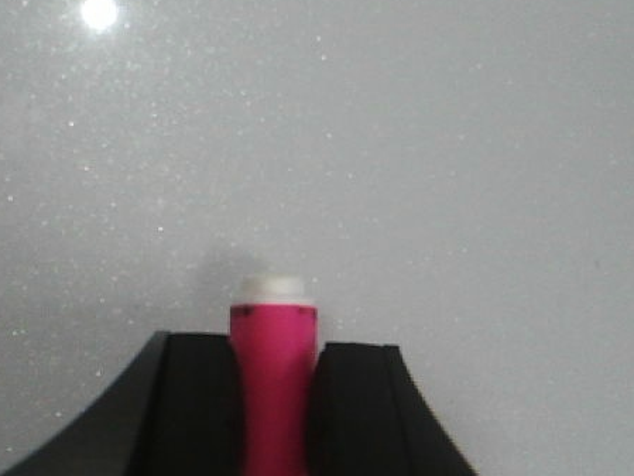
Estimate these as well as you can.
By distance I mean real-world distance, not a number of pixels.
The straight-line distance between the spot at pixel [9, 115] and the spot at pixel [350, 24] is 6.6 cm.
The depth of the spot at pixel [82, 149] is 12.3 cm.
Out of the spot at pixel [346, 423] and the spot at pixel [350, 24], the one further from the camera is the spot at pixel [350, 24].
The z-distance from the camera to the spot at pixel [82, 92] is 12.4 cm.
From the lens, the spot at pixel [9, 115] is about 12.2 cm away.
